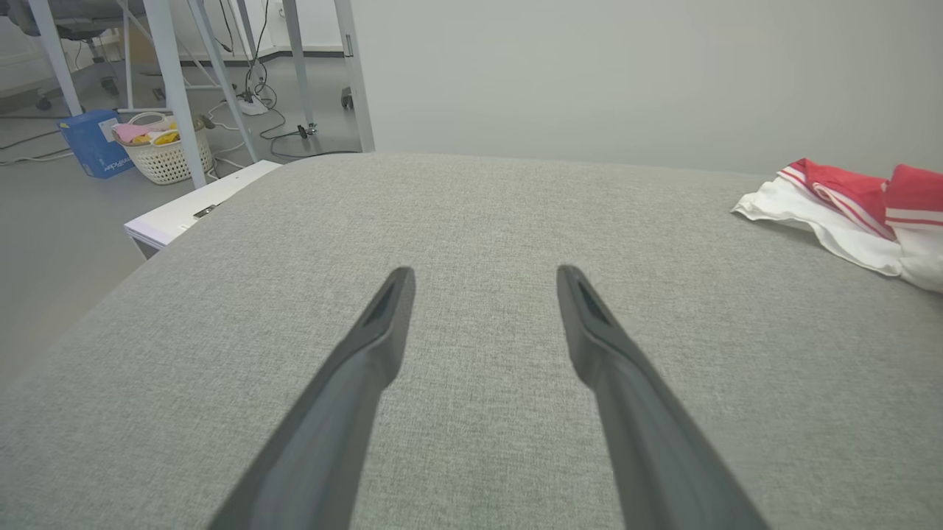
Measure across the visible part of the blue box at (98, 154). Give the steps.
Real span ≈ 21.3 cm
Edges: (86, 113), (106, 177)
Apparent span = √((106 - 86)² + (177 - 113)²) = 67 px
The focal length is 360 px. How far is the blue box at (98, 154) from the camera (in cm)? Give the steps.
Distance from the camera = focal length × real span / apparent span = 360 × 21.3 / 67 = 114.4 cm
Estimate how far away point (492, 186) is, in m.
0.36
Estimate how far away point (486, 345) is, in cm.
21.0
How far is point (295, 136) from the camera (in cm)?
151.1
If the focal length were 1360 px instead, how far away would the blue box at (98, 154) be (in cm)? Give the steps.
Distance from the camera = focal length × real span / apparent span = 1360 × 21.3 / 67 = 432.4 cm
